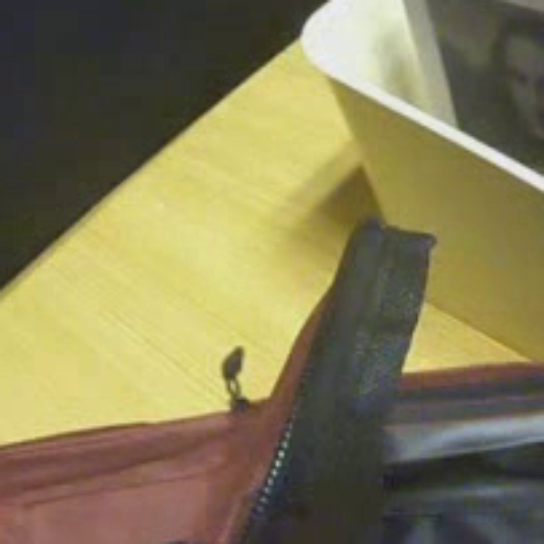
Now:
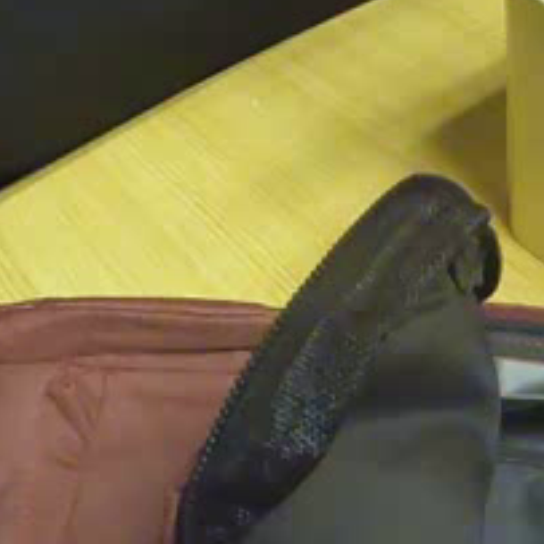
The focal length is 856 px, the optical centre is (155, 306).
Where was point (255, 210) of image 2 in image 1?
[179, 318]
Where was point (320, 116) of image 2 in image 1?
[225, 208]
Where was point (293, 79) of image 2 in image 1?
[195, 175]
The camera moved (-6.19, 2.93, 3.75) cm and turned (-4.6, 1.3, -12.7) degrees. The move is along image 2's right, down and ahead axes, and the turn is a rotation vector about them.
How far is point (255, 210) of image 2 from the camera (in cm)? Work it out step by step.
In image 1: (179, 318)
Lens distortion: too large to triangulate
Depth by eye ~ 53.9 cm
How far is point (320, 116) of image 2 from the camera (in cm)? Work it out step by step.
In image 1: (225, 208)
Lens distortion: too large to triangulate
Depth by eye ~ 57.8 cm
